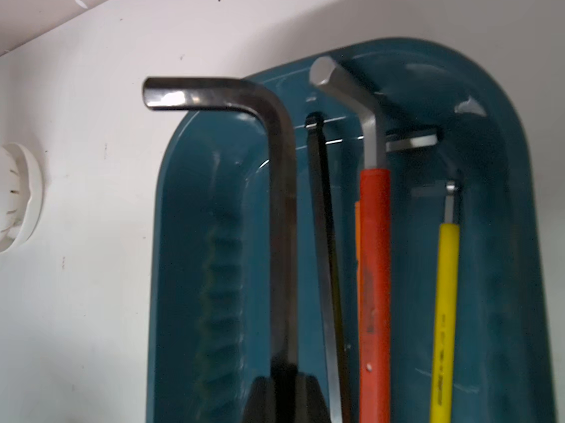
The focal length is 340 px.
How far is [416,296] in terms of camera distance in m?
0.171

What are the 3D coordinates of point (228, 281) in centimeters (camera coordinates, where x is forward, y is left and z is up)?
(21.4, 3.4, -4.1)

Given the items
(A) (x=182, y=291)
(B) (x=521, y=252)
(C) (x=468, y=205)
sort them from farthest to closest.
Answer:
(A) (x=182, y=291)
(C) (x=468, y=205)
(B) (x=521, y=252)

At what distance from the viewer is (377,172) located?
14.7 centimetres

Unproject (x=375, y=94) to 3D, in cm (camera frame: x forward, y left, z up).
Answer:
(14.4, -4.0, 4.7)

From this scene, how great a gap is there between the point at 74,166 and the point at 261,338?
262 mm

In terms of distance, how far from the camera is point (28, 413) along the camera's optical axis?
0.342 m

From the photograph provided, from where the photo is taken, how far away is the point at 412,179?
17.5 centimetres

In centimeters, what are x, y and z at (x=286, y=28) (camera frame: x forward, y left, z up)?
(22.5, -0.3, 11.6)

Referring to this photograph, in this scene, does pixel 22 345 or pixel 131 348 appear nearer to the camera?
pixel 131 348

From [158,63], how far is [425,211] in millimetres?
246

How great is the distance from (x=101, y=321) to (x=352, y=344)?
229mm

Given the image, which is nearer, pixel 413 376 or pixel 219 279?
pixel 413 376

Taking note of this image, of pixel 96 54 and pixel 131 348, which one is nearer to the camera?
pixel 131 348

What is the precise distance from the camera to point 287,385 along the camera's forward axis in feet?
0.283

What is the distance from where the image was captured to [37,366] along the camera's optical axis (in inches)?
13.40

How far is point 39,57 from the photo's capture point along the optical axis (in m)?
0.392

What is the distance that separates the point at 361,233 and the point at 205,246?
0.314ft

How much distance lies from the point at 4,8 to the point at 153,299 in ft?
1.296

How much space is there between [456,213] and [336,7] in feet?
0.456

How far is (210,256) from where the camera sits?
0.670 feet

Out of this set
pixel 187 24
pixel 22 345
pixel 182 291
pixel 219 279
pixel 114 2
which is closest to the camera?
pixel 182 291

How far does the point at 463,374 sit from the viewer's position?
0.158 metres
